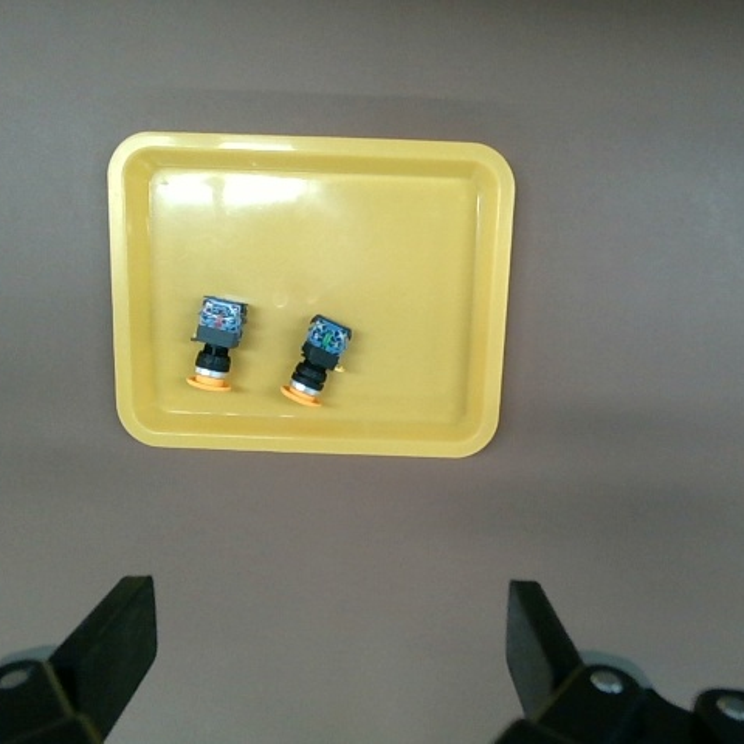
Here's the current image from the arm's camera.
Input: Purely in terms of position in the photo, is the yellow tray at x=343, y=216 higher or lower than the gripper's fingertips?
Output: higher
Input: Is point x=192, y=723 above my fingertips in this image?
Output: no
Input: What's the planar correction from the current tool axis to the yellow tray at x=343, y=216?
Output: left: 1.5 cm, then up: 15.4 cm
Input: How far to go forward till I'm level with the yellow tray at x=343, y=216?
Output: 37.7 cm
